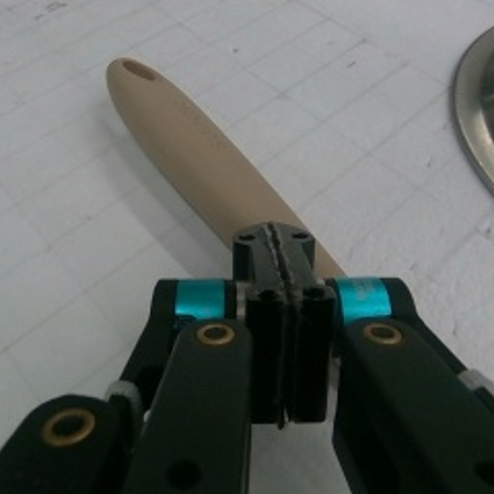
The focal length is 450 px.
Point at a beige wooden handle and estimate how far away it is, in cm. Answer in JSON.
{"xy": [186, 145], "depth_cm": 11.8}
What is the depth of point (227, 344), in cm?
6.6
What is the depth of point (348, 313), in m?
0.076
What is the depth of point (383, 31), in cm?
17.9
